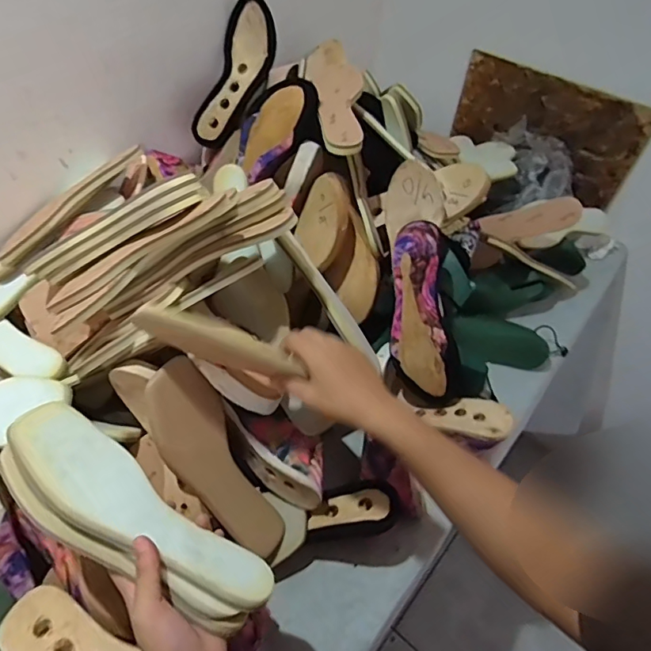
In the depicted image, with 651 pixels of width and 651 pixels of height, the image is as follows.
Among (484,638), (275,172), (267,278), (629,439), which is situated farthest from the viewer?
(629,439)

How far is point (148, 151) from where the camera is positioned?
0.790 m

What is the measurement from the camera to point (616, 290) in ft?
3.578

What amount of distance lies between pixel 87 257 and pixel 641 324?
1.121 m

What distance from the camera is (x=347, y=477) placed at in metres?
0.658

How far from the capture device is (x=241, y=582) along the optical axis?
1.300 ft

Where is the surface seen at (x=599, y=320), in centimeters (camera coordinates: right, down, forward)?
(65.3, -1.2, 116.6)

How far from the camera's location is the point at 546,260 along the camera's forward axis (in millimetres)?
892

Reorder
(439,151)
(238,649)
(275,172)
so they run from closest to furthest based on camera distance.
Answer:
(238,649) → (275,172) → (439,151)

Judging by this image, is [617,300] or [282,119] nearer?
[282,119]

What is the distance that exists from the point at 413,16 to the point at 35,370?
3.370ft

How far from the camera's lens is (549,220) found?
2.599 ft

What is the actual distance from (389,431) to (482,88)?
853 millimetres

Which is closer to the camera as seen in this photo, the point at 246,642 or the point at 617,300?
the point at 246,642

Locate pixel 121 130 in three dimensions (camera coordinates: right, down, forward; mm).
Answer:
(-314, -301, 756)

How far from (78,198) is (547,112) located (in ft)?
2.792

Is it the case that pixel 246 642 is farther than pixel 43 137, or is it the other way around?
pixel 43 137

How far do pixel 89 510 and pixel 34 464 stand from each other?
5.5cm

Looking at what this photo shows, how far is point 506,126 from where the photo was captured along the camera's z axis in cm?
101.9

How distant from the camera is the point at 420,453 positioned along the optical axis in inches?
16.78

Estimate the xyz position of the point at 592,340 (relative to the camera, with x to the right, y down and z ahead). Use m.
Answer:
(0.655, 0.036, 1.201)

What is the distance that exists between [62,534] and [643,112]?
1024 millimetres

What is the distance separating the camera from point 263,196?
0.532 metres
